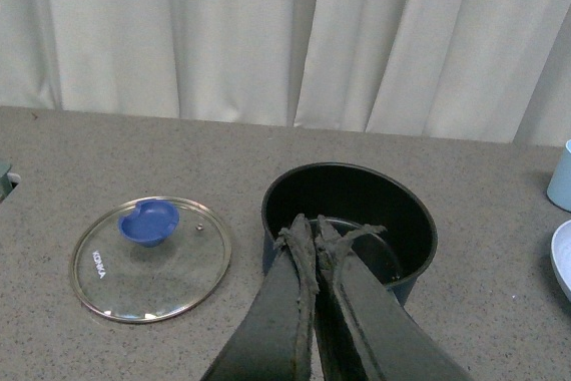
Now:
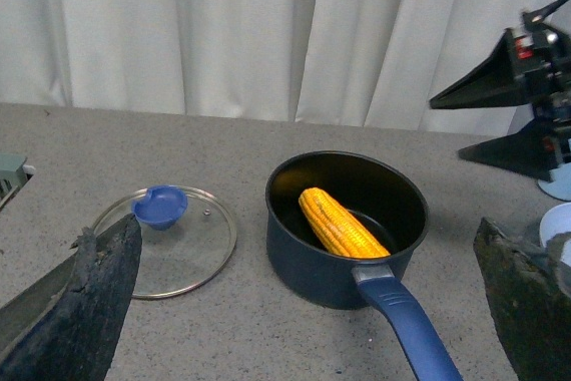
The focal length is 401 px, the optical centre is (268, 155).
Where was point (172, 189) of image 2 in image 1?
[163, 203]
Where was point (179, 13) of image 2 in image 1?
[173, 13]
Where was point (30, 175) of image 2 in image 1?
[15, 184]
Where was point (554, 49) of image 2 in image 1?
moved
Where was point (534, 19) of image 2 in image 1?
moved
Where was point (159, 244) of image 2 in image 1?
[149, 261]
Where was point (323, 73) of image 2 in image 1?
[323, 77]
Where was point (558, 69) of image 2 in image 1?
moved
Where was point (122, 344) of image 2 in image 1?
[106, 375]
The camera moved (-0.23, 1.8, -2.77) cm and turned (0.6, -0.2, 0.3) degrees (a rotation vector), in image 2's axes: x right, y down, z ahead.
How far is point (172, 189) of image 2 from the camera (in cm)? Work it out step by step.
Match in image 1: (163, 203)
Lens distortion: small
With the camera's turn undone = (163, 203) rotated by (-0.6, 0.2, -0.3) degrees = (165, 208)
Parallax in y = 208 - 189 = 19 px
Pixels from centre = 208 - 155 = 53 px
Depth = (focal length * move down - pixels from centre * move ahead) / parallax = (401 * 1.8 - 53 * (-2.77)) / 19 = (721.8 - (-146.81)) / 19 = 868.61 / 19 = 45.7 cm
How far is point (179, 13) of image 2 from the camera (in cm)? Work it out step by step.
Match in image 1: (173, 13)
Lens distortion: small
With the camera's turn undone = (173, 13) rotated by (-0.6, 0.2, -0.3) degrees = (174, 18)
Parallax in x = 174 - 179 = -5 px, too small to triangulate
Depth by eye ≈ 62.5 cm
